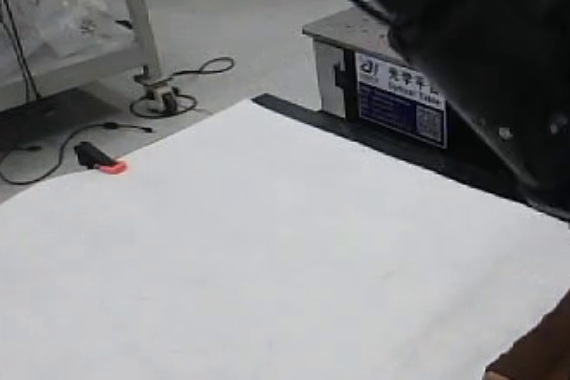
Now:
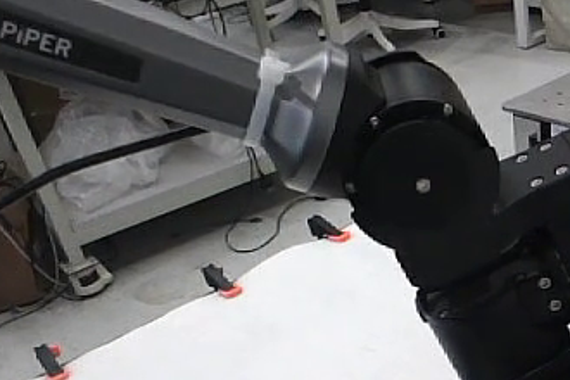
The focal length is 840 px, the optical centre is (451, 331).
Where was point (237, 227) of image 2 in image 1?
[11, 155]
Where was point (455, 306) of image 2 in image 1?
moved
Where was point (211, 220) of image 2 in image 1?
out of view
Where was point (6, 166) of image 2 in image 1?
out of view
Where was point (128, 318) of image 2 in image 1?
out of view
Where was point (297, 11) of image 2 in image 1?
out of view
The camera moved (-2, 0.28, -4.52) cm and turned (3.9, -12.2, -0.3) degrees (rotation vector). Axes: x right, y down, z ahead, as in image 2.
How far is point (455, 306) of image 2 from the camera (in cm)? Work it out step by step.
Match in image 1: it moved, so can't triangulate
Depth ≈ 36.3 cm
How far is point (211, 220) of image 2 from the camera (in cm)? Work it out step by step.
Match in image 1: out of view, so can't triangulate
Depth ≈ 290.9 cm
